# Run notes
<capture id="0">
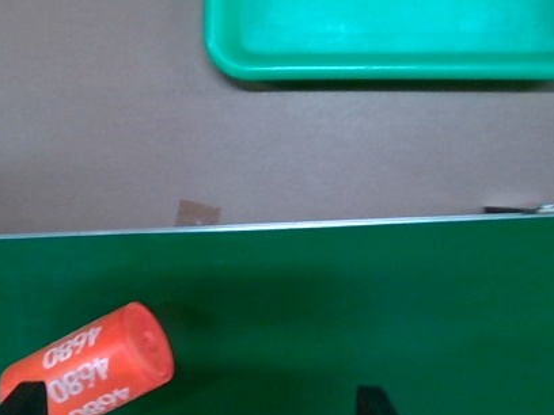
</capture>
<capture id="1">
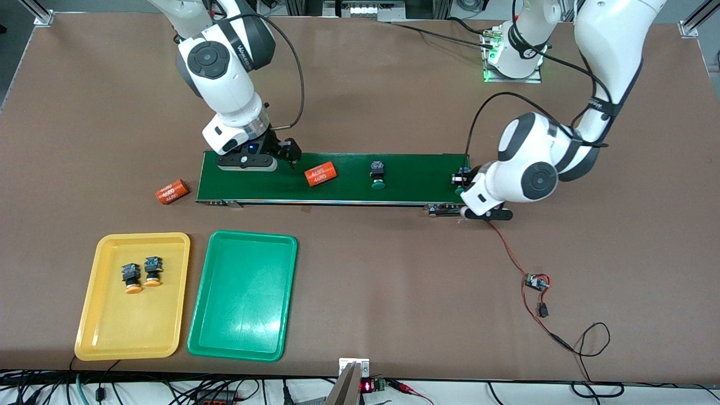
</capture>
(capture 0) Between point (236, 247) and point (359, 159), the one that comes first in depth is point (236, 247).
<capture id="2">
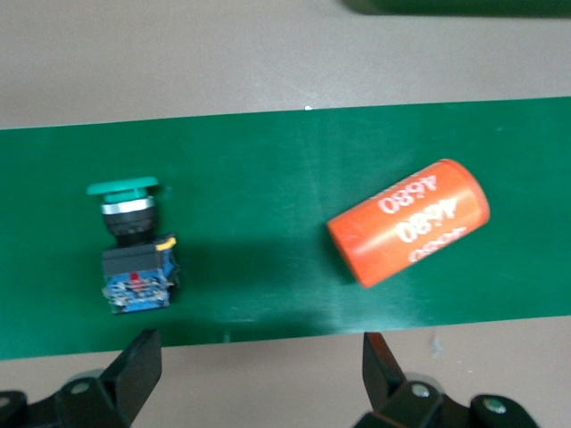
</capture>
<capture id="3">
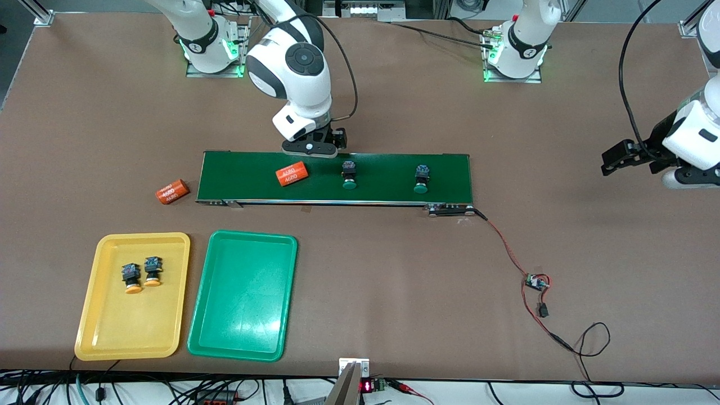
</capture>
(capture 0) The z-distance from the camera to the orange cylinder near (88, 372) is 22.0 centimeters.
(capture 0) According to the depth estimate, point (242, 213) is 35.7 centimeters from the camera.
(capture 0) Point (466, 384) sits 28.6 centimeters from the camera.
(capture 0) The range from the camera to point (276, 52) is 34.9 centimeters.
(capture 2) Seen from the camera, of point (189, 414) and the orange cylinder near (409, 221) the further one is point (189, 414).
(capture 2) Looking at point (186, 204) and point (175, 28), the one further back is point (175, 28).
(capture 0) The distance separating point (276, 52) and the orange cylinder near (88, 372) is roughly 23.1 centimeters.
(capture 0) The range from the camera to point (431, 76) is 32.9 centimeters.
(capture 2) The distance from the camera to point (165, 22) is 27.3 centimeters.
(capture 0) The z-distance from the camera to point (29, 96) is 35.8 centimeters.
